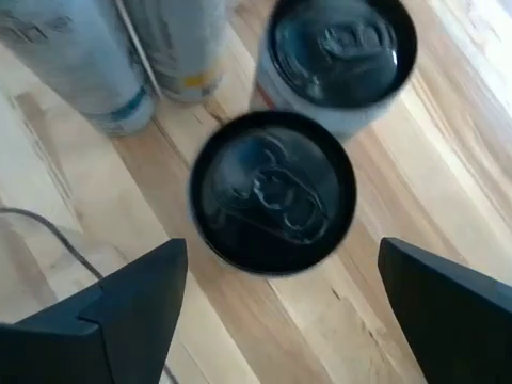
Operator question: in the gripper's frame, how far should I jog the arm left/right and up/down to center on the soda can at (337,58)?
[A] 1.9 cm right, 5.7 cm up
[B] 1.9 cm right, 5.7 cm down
A

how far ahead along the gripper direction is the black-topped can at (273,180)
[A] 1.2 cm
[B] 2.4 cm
B

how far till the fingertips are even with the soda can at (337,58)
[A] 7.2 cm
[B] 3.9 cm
B

